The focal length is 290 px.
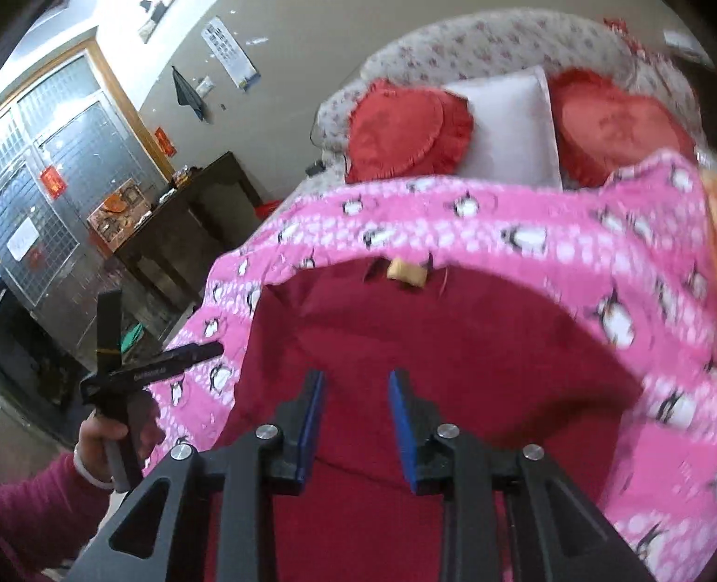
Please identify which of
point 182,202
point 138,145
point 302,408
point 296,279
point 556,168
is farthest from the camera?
point 138,145

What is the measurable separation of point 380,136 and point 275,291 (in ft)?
1.746

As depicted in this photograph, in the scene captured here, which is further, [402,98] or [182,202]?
[182,202]

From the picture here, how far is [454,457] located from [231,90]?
6.101ft

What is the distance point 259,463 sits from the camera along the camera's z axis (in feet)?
0.205

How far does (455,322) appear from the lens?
223mm

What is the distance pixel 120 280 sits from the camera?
5.630 ft

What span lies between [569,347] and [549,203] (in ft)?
0.640

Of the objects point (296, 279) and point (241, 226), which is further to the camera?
point (241, 226)

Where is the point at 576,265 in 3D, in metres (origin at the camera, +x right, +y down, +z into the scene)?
(0.192, -0.025, 0.200)

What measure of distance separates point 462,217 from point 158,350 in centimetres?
220.7

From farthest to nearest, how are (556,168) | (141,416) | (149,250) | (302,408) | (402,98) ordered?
(149,250)
(402,98)
(556,168)
(141,416)
(302,408)

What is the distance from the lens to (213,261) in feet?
7.812

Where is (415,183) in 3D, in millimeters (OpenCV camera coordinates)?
(95, -181, 450)

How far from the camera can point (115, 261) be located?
1.684 meters

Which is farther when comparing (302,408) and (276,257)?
(276,257)

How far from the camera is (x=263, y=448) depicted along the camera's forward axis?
0.225 ft

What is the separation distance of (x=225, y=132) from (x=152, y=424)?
6.110ft

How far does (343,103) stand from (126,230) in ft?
5.910

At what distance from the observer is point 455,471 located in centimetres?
5.9

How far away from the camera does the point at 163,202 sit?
1.423m

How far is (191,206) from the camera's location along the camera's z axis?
2.186m

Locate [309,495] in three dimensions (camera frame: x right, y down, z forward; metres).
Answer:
(-0.044, 0.181, 0.205)
